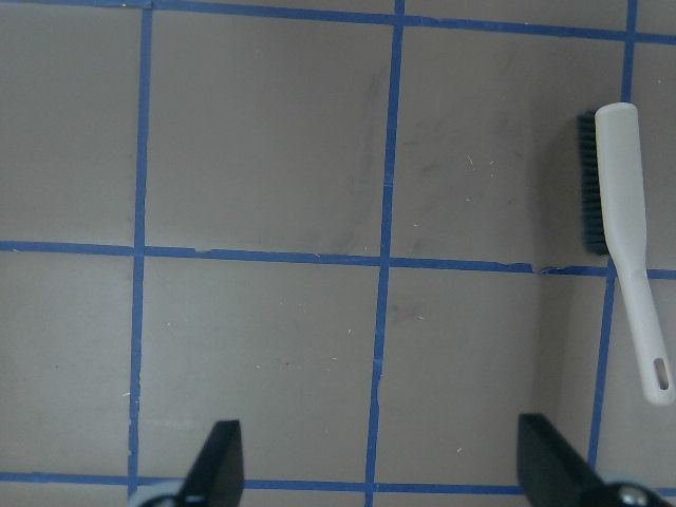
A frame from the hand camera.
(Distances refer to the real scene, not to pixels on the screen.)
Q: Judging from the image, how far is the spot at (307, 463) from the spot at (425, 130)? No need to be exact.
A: Approx. 14 inches
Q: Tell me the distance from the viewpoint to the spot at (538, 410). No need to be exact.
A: Approx. 20 inches
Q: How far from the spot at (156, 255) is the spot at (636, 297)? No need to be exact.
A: Approx. 18 inches
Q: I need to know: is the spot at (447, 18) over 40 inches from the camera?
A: Nope
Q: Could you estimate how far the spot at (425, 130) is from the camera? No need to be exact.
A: Approx. 19 inches
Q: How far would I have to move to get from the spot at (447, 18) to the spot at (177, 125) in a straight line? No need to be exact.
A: Approx. 11 inches
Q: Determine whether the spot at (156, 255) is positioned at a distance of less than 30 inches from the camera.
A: Yep
